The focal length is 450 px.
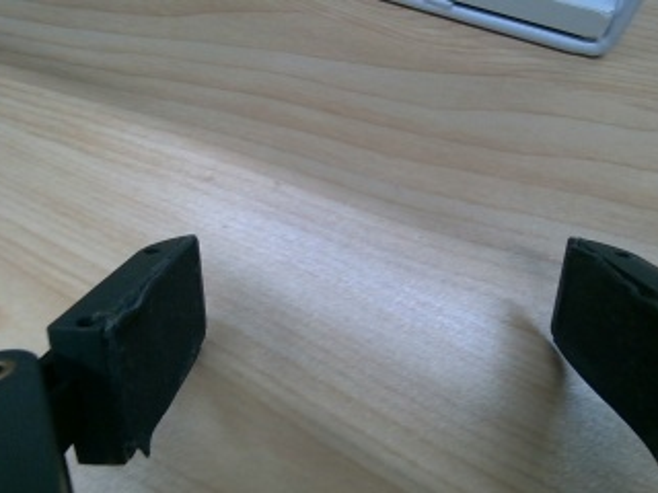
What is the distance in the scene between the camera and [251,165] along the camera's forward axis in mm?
129

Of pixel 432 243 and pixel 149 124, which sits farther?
pixel 149 124

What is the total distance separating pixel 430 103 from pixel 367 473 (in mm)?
106

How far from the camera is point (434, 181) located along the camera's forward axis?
125 mm

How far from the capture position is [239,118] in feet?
0.452

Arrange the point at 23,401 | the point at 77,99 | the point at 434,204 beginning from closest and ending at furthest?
the point at 23,401, the point at 434,204, the point at 77,99

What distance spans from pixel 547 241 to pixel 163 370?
96mm

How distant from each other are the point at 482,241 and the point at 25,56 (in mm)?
161

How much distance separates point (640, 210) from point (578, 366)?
58 millimetres

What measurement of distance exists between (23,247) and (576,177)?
0.151 m

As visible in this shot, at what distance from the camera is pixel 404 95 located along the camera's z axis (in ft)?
0.462

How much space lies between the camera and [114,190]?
126mm

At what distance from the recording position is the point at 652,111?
135 mm

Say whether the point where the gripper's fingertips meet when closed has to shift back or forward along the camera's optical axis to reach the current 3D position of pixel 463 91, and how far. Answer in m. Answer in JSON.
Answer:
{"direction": "forward", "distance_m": 0.029}

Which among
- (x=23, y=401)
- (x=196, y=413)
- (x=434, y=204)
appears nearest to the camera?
(x=23, y=401)

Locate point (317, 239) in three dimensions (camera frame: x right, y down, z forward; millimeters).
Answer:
(-3, -2, 117)

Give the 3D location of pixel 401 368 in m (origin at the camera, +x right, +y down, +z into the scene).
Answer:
(0.016, 0.027, 0.100)

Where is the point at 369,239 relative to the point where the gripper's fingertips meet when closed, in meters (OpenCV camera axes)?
(-0.002, -0.008, 0.004)

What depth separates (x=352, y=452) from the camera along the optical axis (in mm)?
92

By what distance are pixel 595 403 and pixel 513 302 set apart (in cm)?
2.7

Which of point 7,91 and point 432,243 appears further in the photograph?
point 7,91

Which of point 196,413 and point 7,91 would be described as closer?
point 196,413

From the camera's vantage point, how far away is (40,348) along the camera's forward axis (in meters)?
0.105

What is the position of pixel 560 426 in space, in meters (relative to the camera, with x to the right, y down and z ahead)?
(0.049, 0.038, 0.093)

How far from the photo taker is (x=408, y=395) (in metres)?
0.097

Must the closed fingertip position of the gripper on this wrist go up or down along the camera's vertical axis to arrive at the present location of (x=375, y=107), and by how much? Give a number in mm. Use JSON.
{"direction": "up", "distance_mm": 50}

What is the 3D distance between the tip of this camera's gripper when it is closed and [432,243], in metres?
0.017
